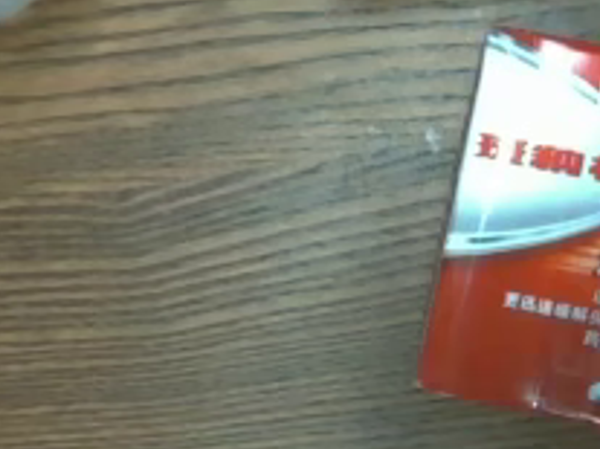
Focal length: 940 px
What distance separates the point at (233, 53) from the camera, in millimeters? It's roughly 260 millimeters from the lens.
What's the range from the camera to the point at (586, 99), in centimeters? I'd say 21.1 centimeters.
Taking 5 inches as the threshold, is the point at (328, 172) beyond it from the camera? yes
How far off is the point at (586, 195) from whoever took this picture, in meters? 0.213 meters or so.
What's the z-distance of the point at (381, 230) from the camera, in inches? Approximately 10.1 inches.
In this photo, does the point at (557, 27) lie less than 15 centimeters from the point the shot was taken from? no
